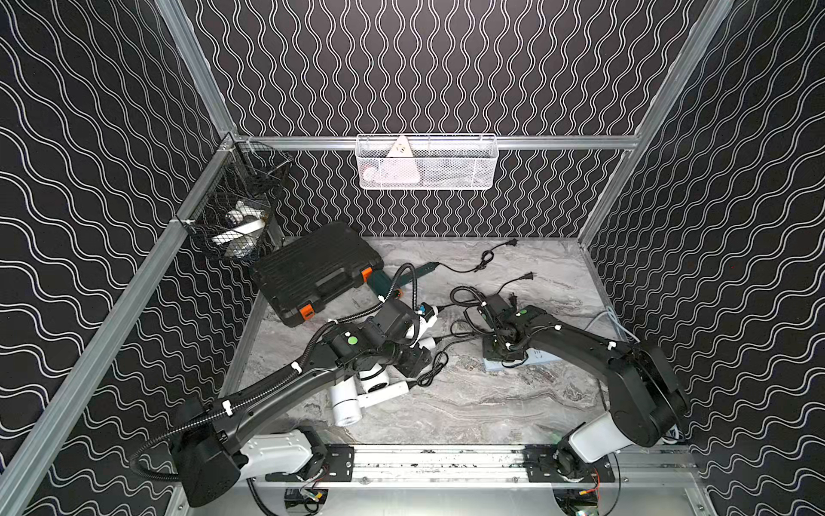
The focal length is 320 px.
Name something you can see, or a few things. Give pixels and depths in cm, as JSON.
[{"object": "black plastic tool case", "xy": [298, 277], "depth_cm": 102.4}, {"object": "green dryer black cable", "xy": [487, 256], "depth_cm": 117.4}, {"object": "black wire basket", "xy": [230, 218], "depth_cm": 85.4}, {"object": "white items in basket", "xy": [247, 223], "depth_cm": 77.7}, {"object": "pink triangular card", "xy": [400, 166], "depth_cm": 87.4}, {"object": "aluminium base rail", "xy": [380, 465], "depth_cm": 76.8}]
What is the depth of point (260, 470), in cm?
54.0
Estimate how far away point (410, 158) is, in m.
0.919
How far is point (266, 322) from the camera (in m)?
1.008
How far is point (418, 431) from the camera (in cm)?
81.2
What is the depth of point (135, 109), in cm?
62.2
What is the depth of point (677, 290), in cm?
80.8
